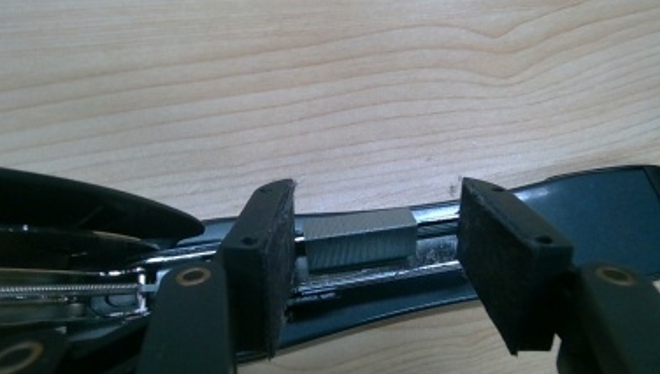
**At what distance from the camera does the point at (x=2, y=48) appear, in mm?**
179

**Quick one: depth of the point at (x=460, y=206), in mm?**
99

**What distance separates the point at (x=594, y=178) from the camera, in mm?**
156

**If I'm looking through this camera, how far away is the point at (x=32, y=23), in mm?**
184

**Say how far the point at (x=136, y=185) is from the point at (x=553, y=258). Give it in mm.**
156

